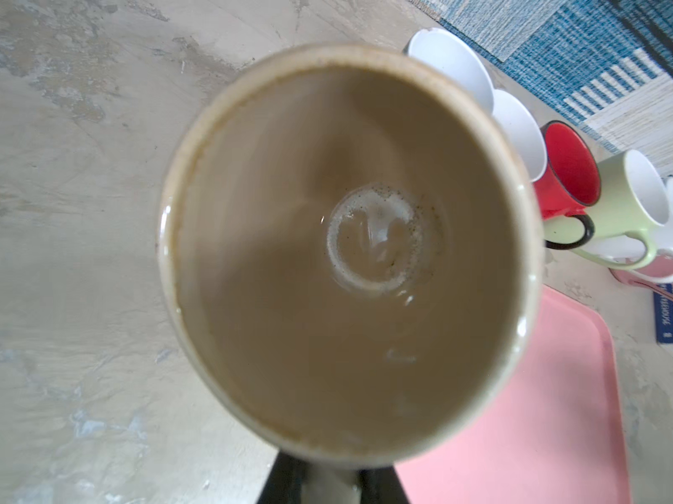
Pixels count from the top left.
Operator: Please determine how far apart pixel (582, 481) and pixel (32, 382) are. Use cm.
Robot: The distance is about 47.4cm.
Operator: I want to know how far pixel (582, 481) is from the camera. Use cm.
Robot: The camera is 30.3cm from pixel (582, 481).
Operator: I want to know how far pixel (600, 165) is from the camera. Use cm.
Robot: Around 31.1cm.
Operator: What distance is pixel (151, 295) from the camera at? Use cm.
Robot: The depth is 18.7cm.
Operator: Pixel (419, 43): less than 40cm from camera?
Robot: Yes.
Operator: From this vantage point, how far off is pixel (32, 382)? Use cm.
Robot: Roughly 15.6cm from the viewpoint.
